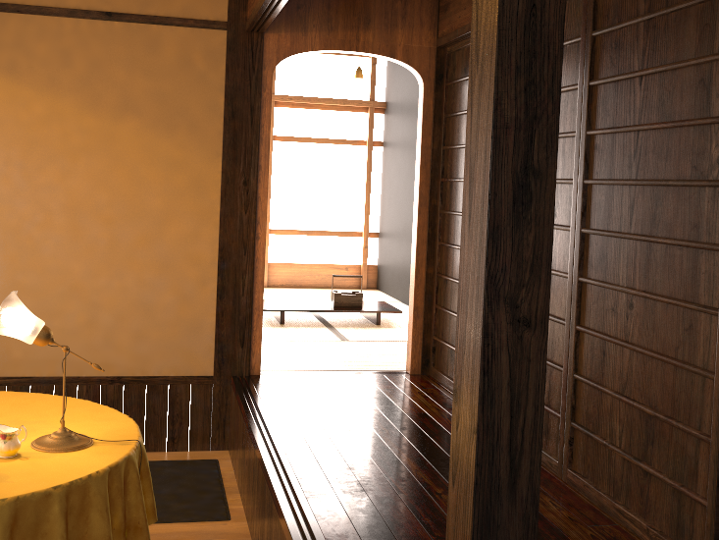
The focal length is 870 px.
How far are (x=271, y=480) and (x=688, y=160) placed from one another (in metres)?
1.91

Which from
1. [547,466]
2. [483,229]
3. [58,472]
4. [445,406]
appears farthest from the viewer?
[445,406]

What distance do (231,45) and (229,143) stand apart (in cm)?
56

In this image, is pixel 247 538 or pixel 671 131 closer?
pixel 671 131

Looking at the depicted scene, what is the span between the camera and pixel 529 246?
1277 mm

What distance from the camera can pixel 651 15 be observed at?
295cm

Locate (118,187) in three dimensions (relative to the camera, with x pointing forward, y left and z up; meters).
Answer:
(4.87, 1.36, 0.47)

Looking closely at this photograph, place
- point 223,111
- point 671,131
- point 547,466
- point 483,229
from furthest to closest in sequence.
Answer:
point 223,111
point 547,466
point 671,131
point 483,229

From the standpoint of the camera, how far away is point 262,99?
5005 millimetres

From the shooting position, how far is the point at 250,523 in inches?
157

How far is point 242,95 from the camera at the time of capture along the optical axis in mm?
4967

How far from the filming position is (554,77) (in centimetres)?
126

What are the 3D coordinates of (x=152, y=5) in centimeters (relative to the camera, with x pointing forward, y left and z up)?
(481, 117, 149)

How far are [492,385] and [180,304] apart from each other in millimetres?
3934

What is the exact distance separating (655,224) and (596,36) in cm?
85

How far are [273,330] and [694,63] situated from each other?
451 cm

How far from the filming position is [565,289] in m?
3.59

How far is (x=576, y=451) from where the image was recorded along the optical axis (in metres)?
3.49

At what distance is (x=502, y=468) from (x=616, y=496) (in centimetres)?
209

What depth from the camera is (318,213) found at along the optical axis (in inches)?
540

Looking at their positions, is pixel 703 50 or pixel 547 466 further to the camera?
pixel 547 466

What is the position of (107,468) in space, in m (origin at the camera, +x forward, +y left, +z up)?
(2.70, 0.77, -0.61)

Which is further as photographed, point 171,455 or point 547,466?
point 171,455
